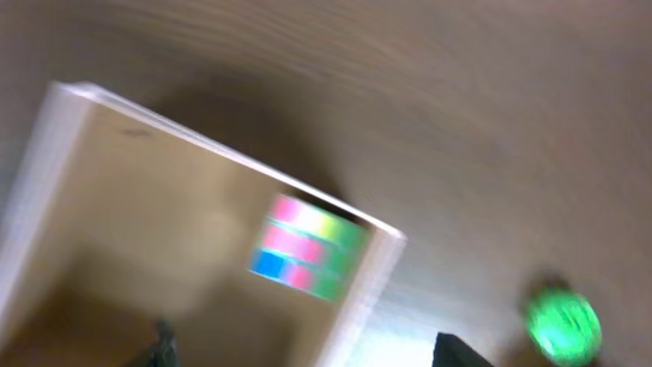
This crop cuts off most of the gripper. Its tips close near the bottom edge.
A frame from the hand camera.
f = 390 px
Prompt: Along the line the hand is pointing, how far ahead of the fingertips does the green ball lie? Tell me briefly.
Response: 18.9cm ahead.

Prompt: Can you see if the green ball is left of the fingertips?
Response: No.

